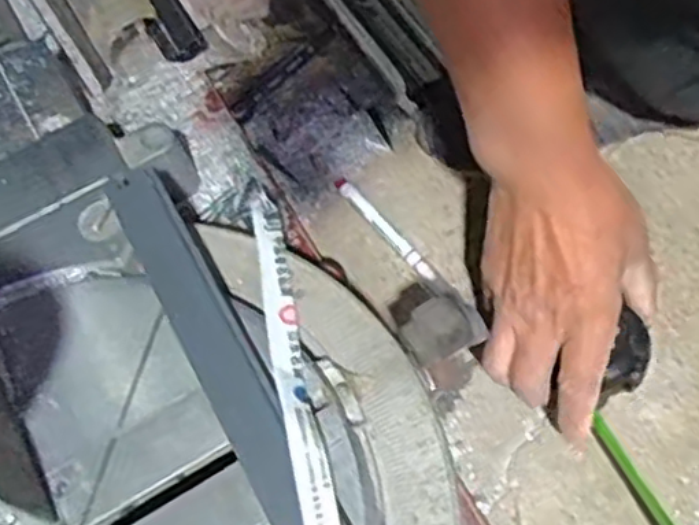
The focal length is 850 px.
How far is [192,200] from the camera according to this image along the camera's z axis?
584mm

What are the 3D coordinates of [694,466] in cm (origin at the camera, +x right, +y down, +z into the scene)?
(21.6, 12.7, 52.5)

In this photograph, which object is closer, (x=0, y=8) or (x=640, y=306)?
(x=640, y=306)

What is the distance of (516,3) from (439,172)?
262 millimetres

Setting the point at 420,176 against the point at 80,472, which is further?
the point at 420,176

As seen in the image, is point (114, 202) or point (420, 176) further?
point (420, 176)

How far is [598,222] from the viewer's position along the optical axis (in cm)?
44.7

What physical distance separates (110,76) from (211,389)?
0.297m

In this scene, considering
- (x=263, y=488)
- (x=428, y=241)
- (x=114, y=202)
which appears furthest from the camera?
(x=428, y=241)

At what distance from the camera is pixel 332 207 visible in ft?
2.056

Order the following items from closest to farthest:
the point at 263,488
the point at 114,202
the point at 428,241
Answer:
the point at 263,488 < the point at 114,202 < the point at 428,241

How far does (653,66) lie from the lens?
0.472m

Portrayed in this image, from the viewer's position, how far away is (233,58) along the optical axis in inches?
26.30

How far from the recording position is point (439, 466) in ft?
1.472

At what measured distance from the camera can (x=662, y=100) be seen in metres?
0.514

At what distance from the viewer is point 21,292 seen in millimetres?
492

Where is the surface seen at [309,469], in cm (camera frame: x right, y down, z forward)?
(-1.9, 9.7, 40.4)

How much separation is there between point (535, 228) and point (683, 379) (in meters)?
0.178

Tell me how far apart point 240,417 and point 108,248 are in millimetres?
132

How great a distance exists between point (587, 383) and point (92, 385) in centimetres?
26.9

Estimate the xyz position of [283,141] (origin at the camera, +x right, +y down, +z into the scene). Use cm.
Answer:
(-5.1, -9.3, 65.3)

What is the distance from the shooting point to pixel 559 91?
412 mm

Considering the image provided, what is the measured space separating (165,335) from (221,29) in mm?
292
